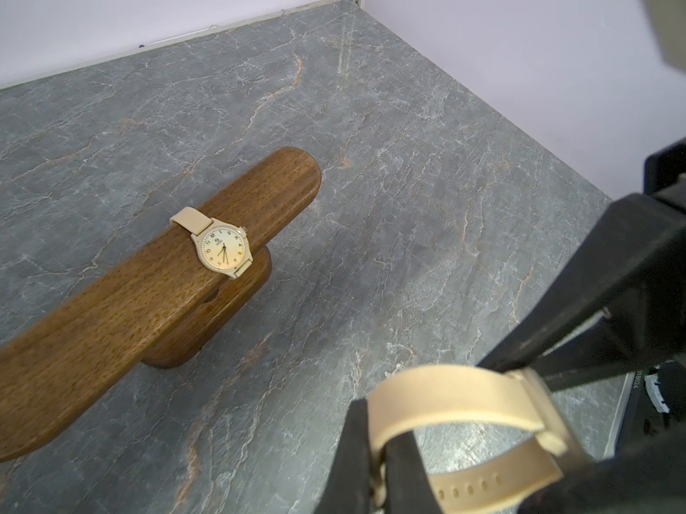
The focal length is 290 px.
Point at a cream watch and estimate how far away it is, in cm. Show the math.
Position in the image: (220, 240)
Edges: (202, 262), (219, 220)
Size in the image = sqrt((219 - 202)^2 + (262 - 220)^2) = 45 px
Actual size ≈ 2.9 cm
Depth = focal length * actual size / size in the image = 290 * 2.9 / 45 = 18.7 cm
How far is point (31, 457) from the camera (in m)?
0.195
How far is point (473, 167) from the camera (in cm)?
43.0
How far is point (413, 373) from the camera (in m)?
0.079
